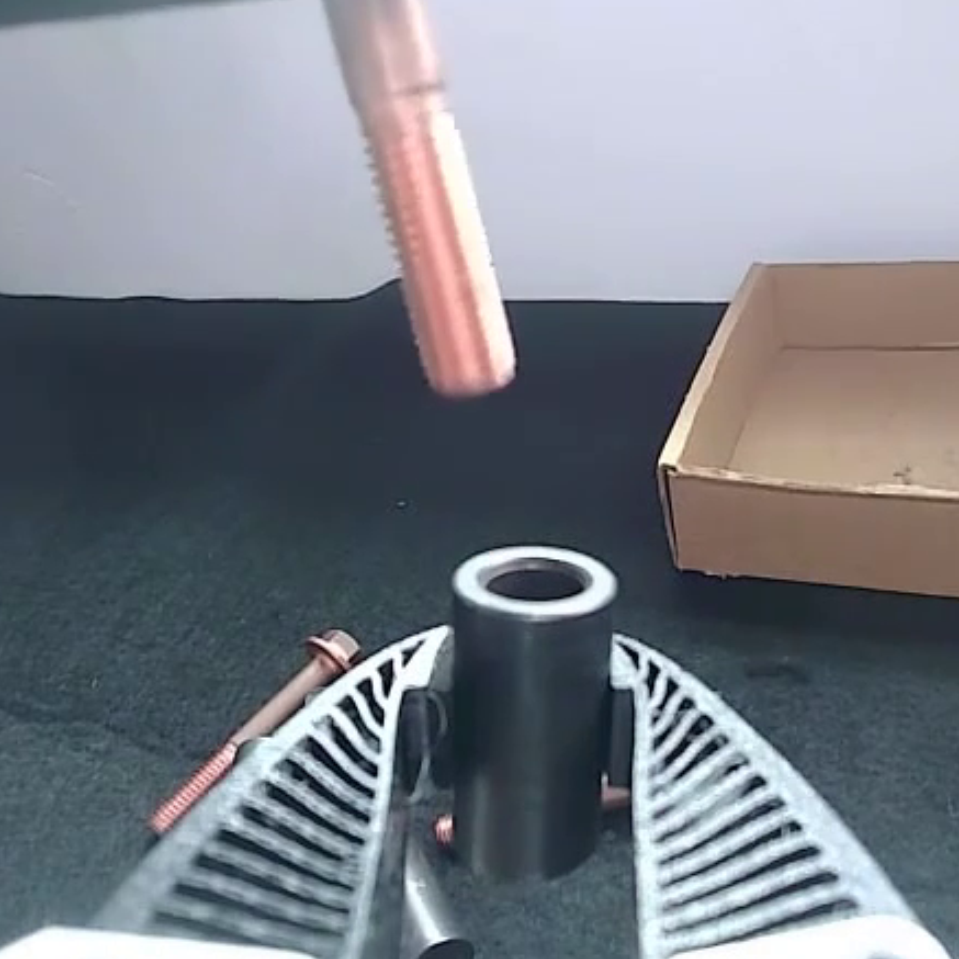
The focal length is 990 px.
distance from camera to the sleeve? Measure in inches.
Answer: 4.6
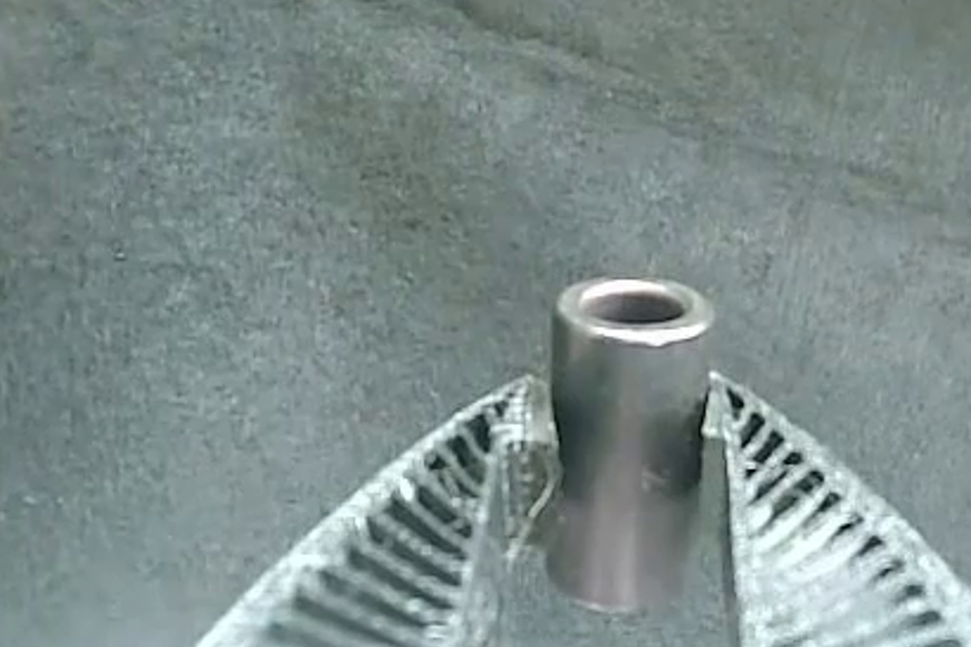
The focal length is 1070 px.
distance from camera to the upright sleeve? Measure in inches.
Answer: 4.7
